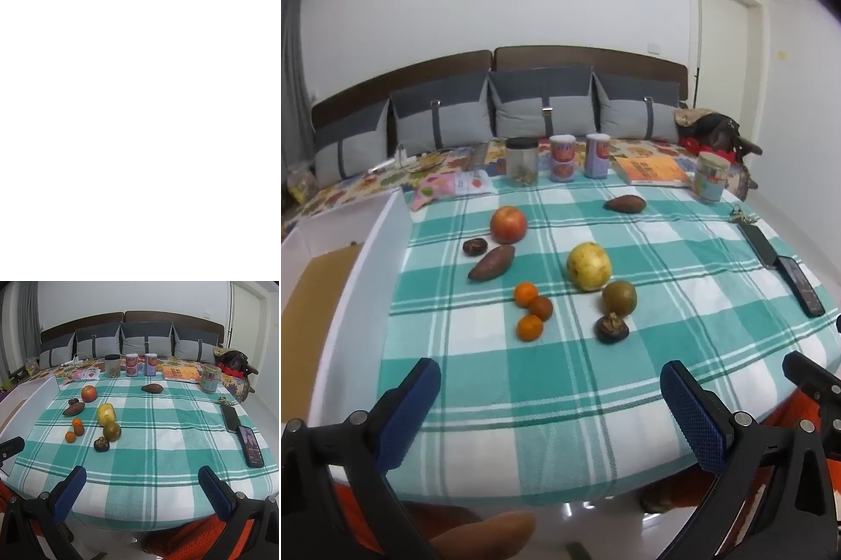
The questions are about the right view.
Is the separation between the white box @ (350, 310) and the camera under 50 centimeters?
Yes.
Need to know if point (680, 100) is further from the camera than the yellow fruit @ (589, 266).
Yes.
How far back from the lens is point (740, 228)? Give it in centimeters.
53 centimeters.
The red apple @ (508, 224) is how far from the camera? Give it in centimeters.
44 centimeters.
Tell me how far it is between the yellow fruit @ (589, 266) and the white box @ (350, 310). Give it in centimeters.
31 centimeters.
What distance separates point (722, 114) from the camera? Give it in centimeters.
113 centimeters.
